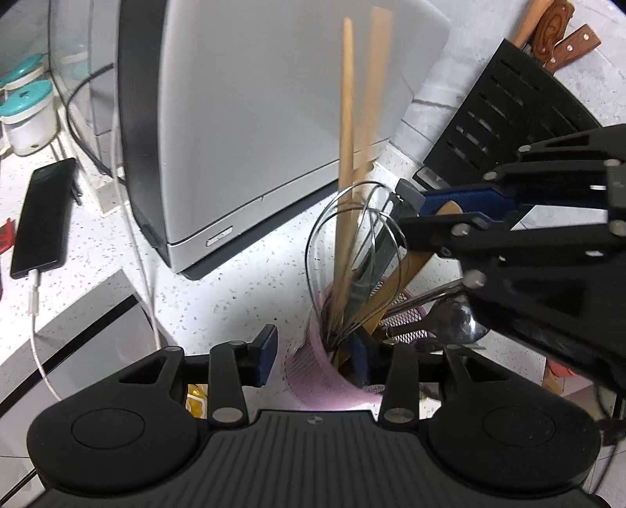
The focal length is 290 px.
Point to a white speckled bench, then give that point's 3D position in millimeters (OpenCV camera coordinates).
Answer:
(243, 289), at (-66, 27, 274)

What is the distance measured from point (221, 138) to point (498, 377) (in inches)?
7.13

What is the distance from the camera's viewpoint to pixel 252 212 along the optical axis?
266 mm

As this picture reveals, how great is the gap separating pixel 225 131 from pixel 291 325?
180 millimetres

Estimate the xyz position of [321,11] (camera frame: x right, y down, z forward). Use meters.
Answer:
(0.006, -0.147, 0.125)

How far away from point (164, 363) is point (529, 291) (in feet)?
0.365

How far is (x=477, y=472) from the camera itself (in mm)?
37

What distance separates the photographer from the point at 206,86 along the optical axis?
4.78 inches

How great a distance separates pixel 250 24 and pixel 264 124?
81mm

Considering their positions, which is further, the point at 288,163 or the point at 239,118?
the point at 288,163

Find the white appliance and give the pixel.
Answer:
(273, 117)

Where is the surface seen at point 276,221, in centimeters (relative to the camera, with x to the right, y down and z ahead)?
(-4.0, -4.6, 33.0)

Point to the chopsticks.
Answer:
(346, 164)

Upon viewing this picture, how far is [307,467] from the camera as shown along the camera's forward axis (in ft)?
0.146

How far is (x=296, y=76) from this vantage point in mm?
163

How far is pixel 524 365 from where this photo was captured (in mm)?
327

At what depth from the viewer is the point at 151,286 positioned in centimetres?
24.5

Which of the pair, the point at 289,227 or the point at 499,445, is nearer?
the point at 499,445

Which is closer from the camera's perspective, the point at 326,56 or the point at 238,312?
the point at 326,56

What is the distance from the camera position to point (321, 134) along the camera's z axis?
25.5 cm
